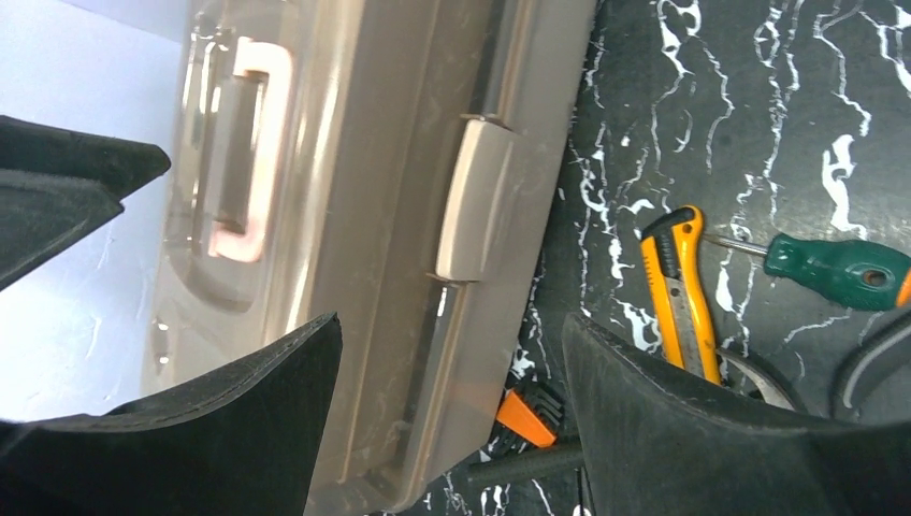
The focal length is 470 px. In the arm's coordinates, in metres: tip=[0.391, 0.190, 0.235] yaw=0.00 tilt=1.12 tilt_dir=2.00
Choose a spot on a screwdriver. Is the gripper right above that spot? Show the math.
Screwdriver: at (855, 271)
Going straight down, the gripper lands at: (653, 308)
Offset right in the image ≈ 0.106 m
Offset up in the image ≈ 0.019 m
Image right, in the arm's axes = (cos(yaw), sin(yaw)) = (cos(0.00), sin(0.00)) = (1.000, 0.000)
Image up, in the arm's axes = (-sin(yaw), cos(yaw)) = (0.000, 1.000)
Move = offset right * image right + offset up * image up = 0.106 * (1.000, 0.000) + 0.019 * (0.000, 1.000) = (0.106, 0.019) m
Goal = tip + move = (0.391, 0.190) + (0.106, 0.019) = (0.497, 0.209) m
Distance to move = sqrt(0.106^2 + 0.019^2) = 0.108 m
Lined up (within 0.02 m)? 0.108 >= 0.02, so no
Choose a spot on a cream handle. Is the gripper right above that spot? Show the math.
Cream handle: at (263, 58)
Going straight down, the gripper lands at: (653, 308)
Offset right in the image ≈ -0.120 m
Offset up in the image ≈ 0.130 m
Image right, in the arm's axes = (cos(yaw), sin(yaw)) = (cos(0.00), sin(0.00)) = (1.000, 0.000)
Image up, in the arm's axes = (-sin(yaw), cos(yaw)) = (0.000, 1.000)
Move = offset right * image right + offset up * image up = -0.120 * (1.000, 0.000) + 0.130 * (0.000, 1.000) = (-0.120, 0.130) m
Goal = tip + move = (0.391, 0.190) + (-0.120, 0.130) = (0.271, 0.320) m
Distance to move = sqrt((-0.120)^2 + 0.130^2) = 0.177 m
Lined up (within 0.02 m)? 0.177 >= 0.02, so no
